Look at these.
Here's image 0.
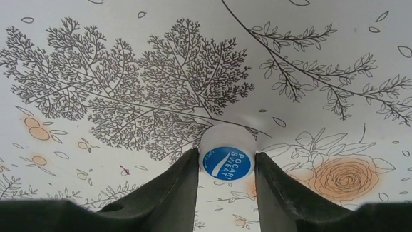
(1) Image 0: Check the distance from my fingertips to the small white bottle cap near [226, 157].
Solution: Roughly 1.1 cm.
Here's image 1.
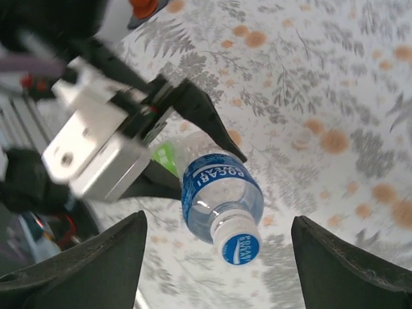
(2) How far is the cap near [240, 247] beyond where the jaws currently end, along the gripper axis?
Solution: Roughly 1.5 cm.
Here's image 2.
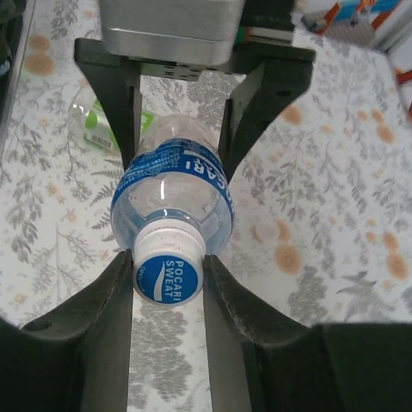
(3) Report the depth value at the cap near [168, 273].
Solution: Roughly 13.9 cm.
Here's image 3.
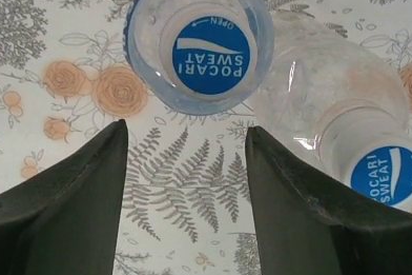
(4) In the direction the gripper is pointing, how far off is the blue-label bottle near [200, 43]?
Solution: Roughly 1.7 cm.
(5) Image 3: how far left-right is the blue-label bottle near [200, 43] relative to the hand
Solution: 0.5 cm right.
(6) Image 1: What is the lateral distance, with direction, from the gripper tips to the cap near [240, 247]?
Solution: 1.3 cm right.
